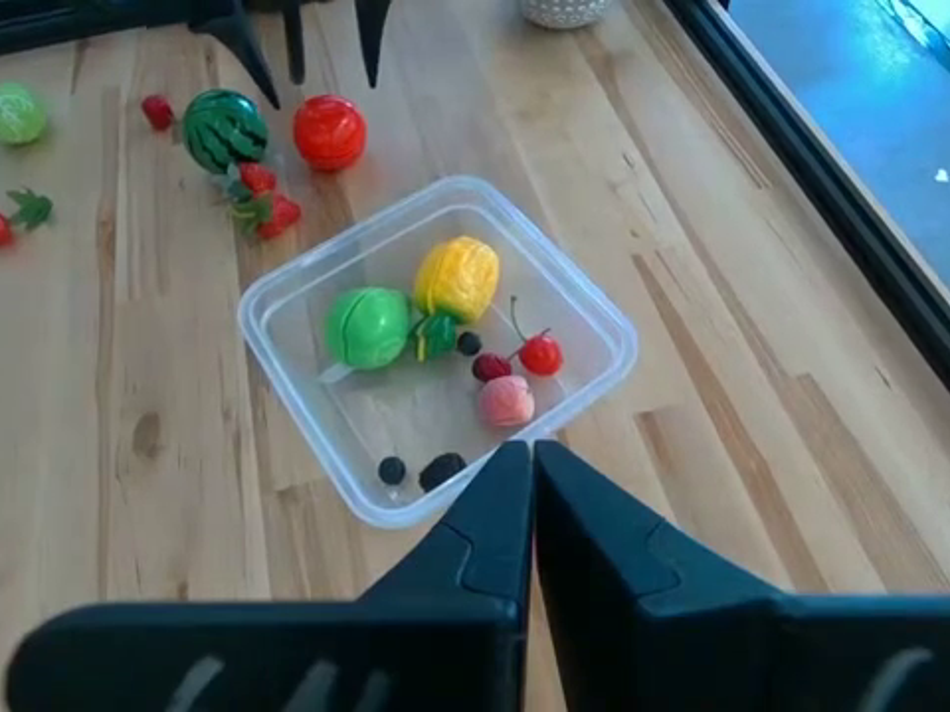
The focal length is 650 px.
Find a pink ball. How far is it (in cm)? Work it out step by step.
Location: (505, 402)
Endpoints: (479, 401), (533, 401)
Size in the image = 533 - 479 = 54 px
Physical size ≈ 3.1 cm
Depth = focal length · physical size / size in the image = 650 · 3.1 / 54 = 37.3 cm
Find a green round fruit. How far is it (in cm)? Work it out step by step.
Location: (365, 325)
Endpoints: (325, 327), (414, 327)
Size in the image = 414 - 325 = 89 px
Physical size ≈ 5.3 cm
Depth = focal length · physical size / size in the image = 650 · 5.3 / 89 = 38.7 cm
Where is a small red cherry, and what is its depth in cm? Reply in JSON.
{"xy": [541, 356], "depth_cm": 39.2}
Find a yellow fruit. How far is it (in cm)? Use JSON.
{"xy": [458, 275], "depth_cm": 39.1}
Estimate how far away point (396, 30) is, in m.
0.570
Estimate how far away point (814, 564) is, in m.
0.341
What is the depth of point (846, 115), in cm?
157.7
